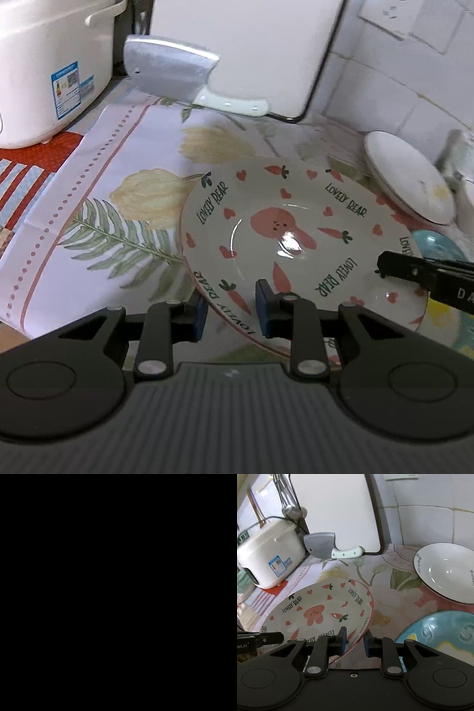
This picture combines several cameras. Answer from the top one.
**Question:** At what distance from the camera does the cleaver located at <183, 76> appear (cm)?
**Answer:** The camera is 35.9 centimetres from the cleaver located at <183, 76>.

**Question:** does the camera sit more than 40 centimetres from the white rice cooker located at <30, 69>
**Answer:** No.

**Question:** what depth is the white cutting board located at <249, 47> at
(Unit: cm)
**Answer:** Its depth is about 32.7 centimetres.

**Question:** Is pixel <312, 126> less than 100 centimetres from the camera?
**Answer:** Yes.

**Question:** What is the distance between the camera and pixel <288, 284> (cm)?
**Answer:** Pixel <288, 284> sits about 18.0 centimetres away.

